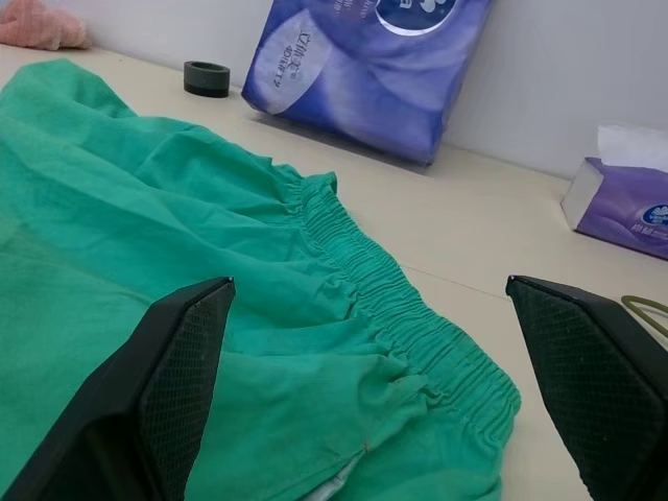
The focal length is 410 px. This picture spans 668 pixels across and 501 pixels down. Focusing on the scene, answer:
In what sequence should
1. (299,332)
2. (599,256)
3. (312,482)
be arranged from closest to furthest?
(312,482), (299,332), (599,256)

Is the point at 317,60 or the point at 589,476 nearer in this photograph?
the point at 589,476

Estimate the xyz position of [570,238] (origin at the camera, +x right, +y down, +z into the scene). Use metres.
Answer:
(0.231, -0.012, 0.394)

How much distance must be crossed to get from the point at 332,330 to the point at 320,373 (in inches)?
1.68

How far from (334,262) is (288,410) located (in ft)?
0.39

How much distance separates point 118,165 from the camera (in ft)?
0.86

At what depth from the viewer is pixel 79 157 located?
0.21 m

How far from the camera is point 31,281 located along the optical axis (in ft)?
0.48

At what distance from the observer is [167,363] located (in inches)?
2.57

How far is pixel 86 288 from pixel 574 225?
0.43 meters

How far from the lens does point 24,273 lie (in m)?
0.15

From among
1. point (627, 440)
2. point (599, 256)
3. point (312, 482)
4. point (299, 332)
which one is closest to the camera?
point (627, 440)

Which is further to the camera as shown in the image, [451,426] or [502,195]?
[502,195]

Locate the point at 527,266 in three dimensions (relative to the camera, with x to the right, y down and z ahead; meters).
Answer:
(0.153, 0.013, 0.319)

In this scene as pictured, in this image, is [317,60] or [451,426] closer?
[451,426]

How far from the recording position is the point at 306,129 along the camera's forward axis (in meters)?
0.52

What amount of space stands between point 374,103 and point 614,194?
0.26m

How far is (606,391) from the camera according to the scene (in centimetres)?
6.8

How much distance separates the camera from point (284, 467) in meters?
0.12

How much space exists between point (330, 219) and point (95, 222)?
0.445 feet

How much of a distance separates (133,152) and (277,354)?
182mm

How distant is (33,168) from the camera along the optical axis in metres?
0.20

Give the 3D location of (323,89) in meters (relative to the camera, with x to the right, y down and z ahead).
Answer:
(-0.009, -0.183, 0.466)
